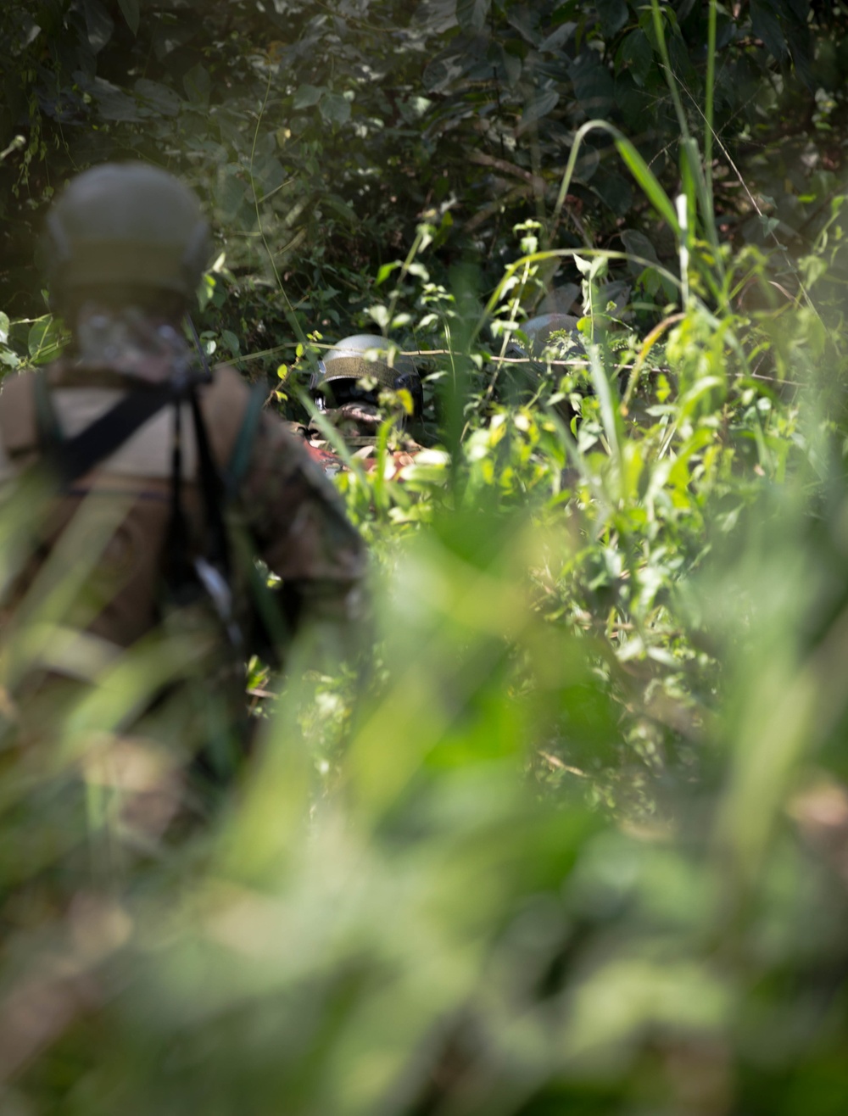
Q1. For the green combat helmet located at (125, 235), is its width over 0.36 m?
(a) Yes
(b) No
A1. (b) No

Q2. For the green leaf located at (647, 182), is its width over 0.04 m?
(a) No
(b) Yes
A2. (a) No

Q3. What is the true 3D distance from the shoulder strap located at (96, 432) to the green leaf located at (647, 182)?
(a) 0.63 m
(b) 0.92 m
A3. (b) 0.92 m

